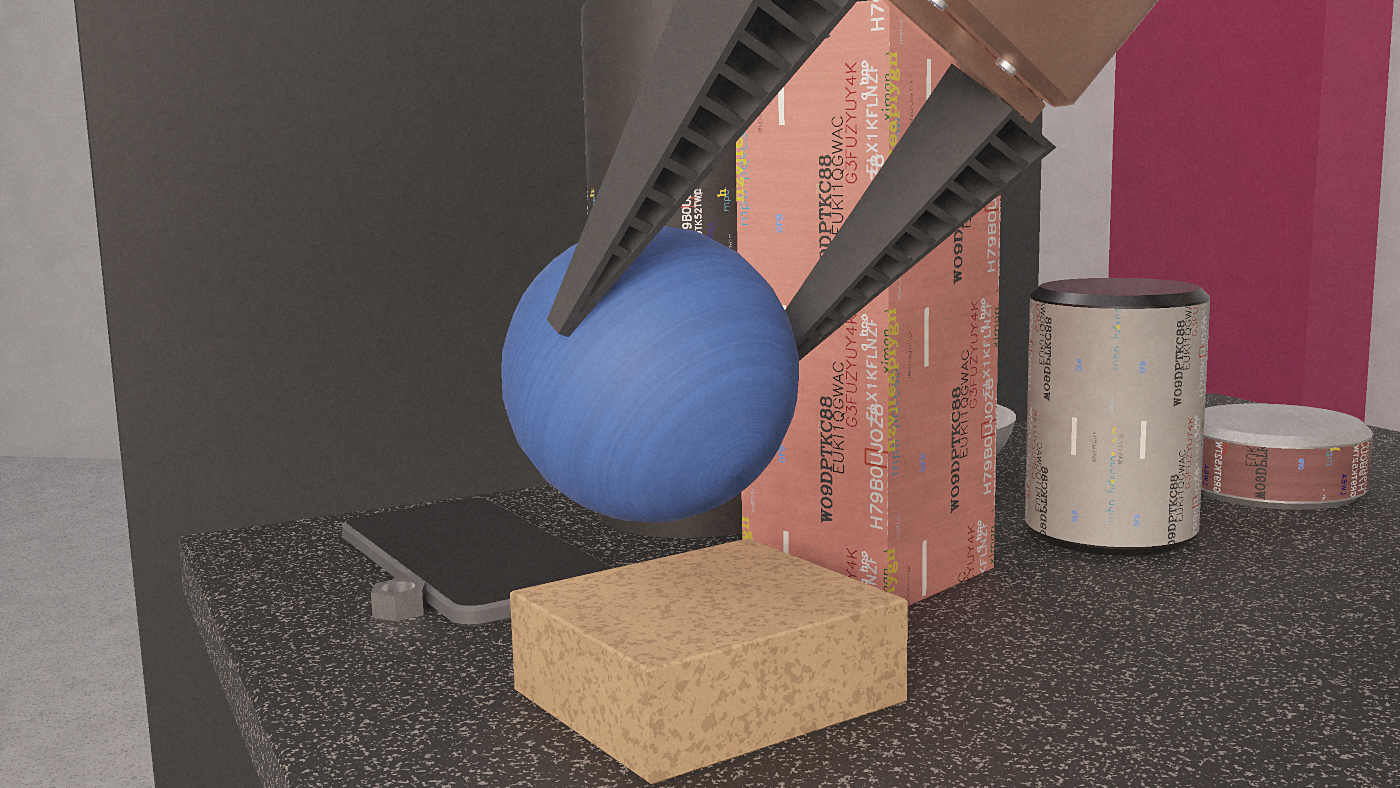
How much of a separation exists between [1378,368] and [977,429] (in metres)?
2.689

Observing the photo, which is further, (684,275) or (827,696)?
(827,696)

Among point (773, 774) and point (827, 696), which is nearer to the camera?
point (773, 774)

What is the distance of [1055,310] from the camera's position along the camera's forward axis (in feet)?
1.905

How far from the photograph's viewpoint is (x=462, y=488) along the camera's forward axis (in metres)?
0.906

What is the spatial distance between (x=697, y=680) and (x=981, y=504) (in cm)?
20.4

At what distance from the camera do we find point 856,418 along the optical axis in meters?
0.515

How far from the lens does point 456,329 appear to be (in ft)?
2.910

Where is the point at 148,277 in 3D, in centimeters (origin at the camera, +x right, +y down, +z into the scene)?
(-31.7, -6.7, 80.1)

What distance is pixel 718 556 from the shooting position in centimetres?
48.3

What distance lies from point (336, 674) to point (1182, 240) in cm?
257.3

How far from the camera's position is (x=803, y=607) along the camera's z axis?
1.411 ft

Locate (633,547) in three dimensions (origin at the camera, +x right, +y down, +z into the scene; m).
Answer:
(-0.029, 0.068, 0.613)

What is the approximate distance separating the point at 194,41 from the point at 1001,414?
496 mm

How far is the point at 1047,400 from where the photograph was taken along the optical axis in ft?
1.938

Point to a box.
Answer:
[707,654]

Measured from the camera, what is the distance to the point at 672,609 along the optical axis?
1.414 feet

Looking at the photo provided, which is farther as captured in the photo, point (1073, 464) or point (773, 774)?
point (1073, 464)

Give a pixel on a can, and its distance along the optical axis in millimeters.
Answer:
(1116, 414), 572 millimeters
